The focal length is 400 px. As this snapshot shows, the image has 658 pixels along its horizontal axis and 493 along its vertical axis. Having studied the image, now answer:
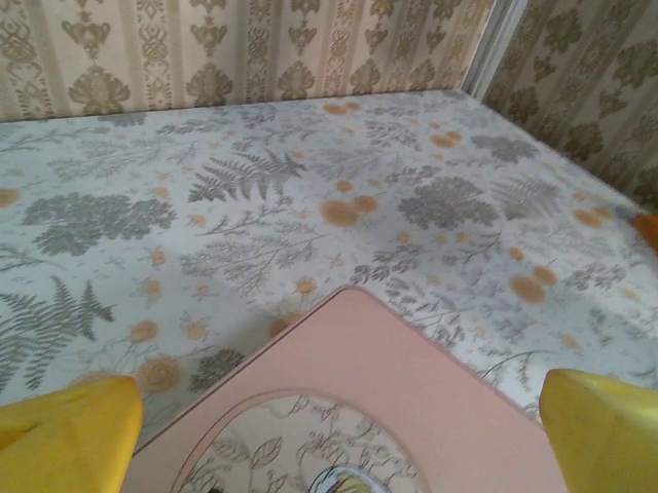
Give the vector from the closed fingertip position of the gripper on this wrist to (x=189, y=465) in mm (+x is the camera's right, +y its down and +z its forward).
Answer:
(-64, 61, 79)

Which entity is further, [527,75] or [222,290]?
[527,75]

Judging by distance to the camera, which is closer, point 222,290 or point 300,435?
point 300,435

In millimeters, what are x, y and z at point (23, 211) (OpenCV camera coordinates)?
(-289, -34, 369)

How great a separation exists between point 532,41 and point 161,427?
0.864 meters

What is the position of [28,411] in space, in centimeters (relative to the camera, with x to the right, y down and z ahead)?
(-5.7, 3.1, 7.5)

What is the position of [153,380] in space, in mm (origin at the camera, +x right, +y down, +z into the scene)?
(-127, 94, 281)

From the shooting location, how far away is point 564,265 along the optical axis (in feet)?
1.550

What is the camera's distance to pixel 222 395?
7.78 inches

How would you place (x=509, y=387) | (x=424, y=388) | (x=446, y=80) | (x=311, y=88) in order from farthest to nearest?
(x=446, y=80), (x=311, y=88), (x=509, y=387), (x=424, y=388)

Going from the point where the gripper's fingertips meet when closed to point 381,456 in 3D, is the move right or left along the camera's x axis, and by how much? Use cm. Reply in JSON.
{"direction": "right", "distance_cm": 2.2}

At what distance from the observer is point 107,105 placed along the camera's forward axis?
0.515m

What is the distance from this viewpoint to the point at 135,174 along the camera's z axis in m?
0.439

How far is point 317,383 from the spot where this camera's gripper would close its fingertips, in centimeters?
12.5

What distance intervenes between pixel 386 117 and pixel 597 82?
368mm

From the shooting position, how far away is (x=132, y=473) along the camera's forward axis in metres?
0.166

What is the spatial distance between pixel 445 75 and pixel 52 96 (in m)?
0.682

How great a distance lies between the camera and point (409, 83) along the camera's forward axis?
776 mm

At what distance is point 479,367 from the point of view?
1.131 ft

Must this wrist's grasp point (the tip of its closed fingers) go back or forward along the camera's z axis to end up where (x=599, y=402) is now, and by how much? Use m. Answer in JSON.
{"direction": "back", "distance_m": 0.020}

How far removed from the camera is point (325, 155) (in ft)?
1.786

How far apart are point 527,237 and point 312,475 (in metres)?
0.422

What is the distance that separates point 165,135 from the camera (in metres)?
0.505

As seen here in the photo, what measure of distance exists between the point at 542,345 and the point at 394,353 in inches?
8.56

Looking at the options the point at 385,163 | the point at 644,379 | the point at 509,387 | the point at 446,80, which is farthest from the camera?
the point at 446,80

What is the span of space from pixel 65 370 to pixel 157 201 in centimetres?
19.3
